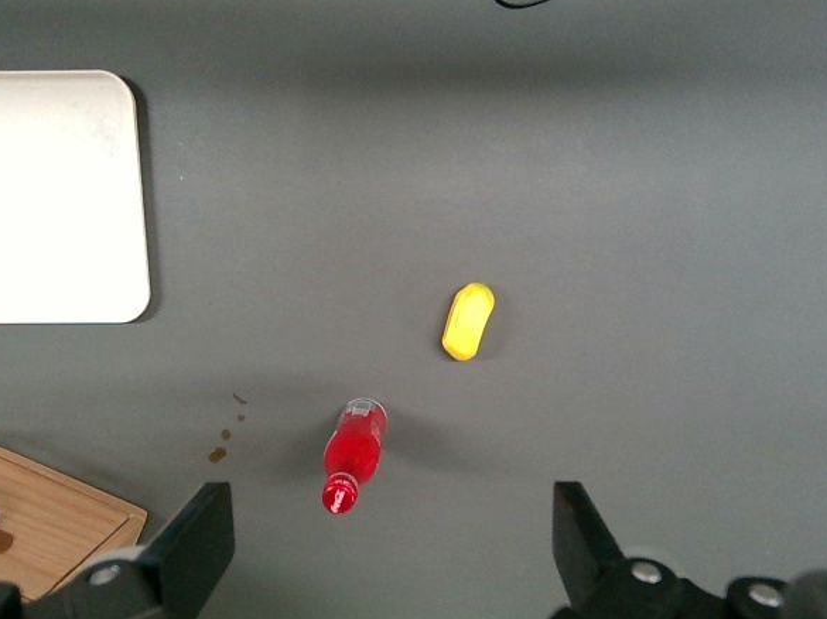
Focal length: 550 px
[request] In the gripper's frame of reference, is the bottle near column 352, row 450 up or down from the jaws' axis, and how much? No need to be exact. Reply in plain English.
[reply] It's 126mm down in the gripper's frame.
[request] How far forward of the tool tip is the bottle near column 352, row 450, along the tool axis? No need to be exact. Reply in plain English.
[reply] The bottle near column 352, row 450 is 339mm ahead.
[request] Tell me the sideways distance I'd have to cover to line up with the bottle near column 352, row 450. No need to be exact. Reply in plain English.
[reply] Something like 56mm to the left.
